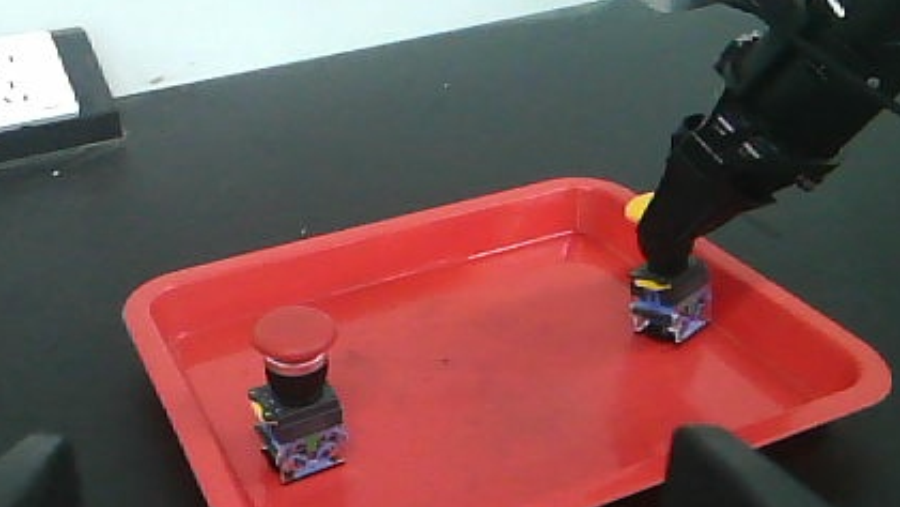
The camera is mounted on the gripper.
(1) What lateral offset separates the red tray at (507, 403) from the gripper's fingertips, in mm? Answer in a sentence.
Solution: The lateral move that lines the hand up with the red tray at (507, 403) is 73 millimeters right.
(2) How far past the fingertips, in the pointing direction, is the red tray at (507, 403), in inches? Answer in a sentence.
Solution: Projected onto the approach axis, the distance from the fingertips to the red tray at (507, 403) comes to 14.5 inches.
